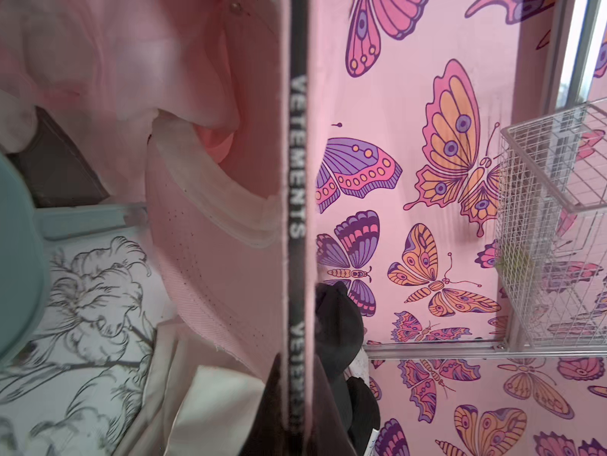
Camera-to-point column 44, row 141 range?

Roughly 5.9 inches.

How far into the scene is point column 120, row 172, counting from the camera?

Roughly 7.4 inches.

Which has the lower depth value, point column 343, row 308 or point column 383, row 364?

Point column 343, row 308.

